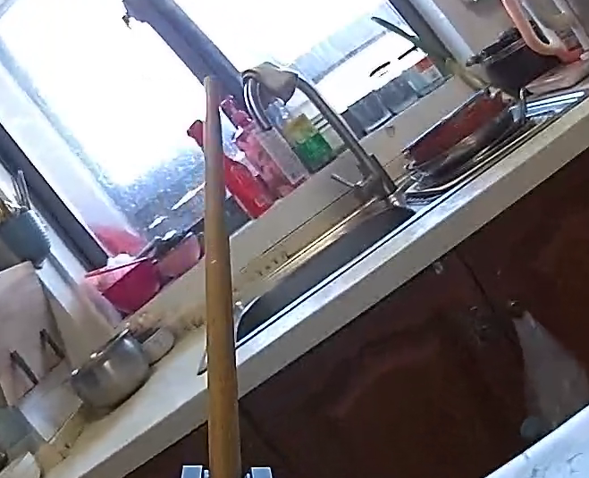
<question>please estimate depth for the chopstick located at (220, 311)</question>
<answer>125 millimeters.</answer>
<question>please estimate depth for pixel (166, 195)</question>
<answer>1392 millimeters.</answer>
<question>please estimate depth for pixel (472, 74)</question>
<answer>1194 millimeters.</answer>
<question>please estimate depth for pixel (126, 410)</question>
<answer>892 millimeters.</answer>
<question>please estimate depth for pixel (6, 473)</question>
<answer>797 millimeters.</answer>
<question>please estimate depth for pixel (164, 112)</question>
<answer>1379 millimeters.</answer>
